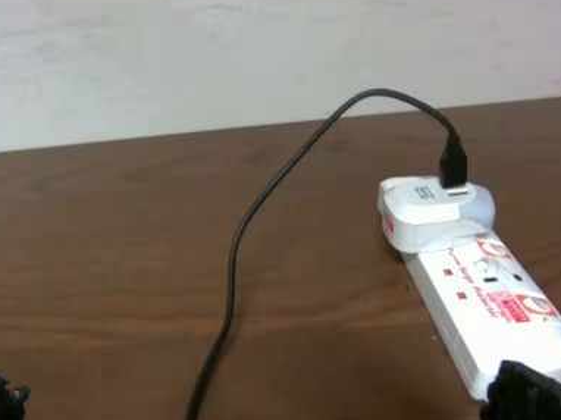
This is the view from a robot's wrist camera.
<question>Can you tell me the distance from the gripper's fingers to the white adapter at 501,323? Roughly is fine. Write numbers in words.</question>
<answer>Nine inches</answer>
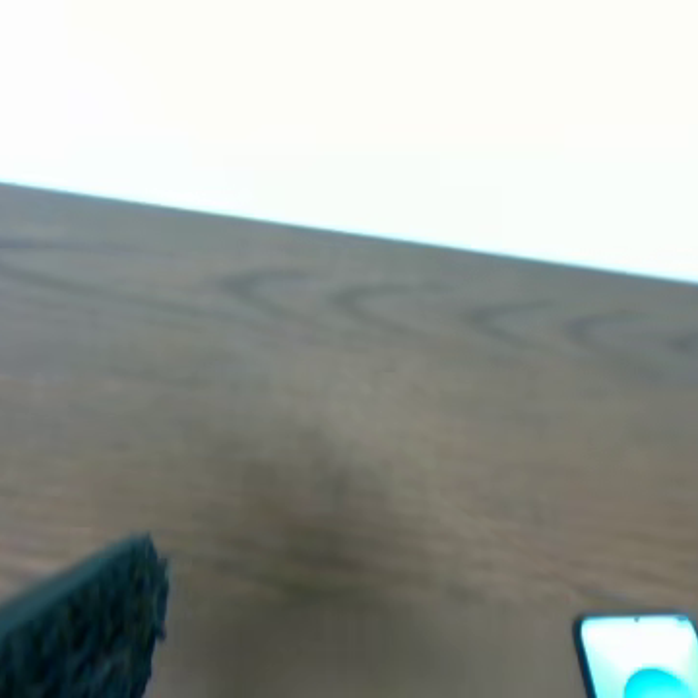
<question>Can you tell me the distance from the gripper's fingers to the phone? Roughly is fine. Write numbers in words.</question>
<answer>Twelve inches</answer>
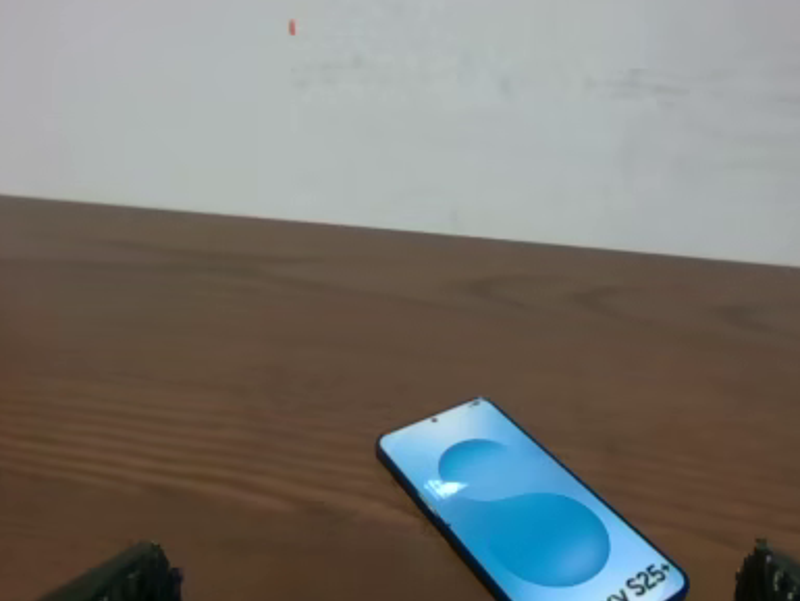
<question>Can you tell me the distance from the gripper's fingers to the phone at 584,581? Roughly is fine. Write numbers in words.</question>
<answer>Eight inches</answer>
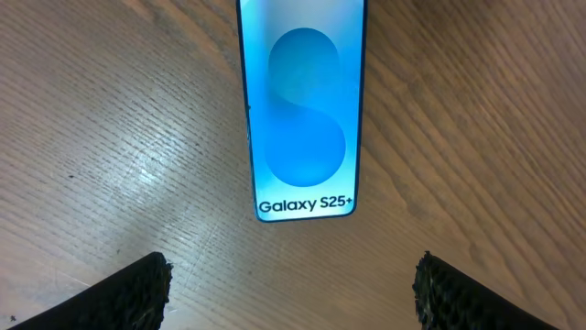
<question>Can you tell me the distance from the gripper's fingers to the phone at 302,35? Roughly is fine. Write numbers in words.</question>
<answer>Five inches</answer>
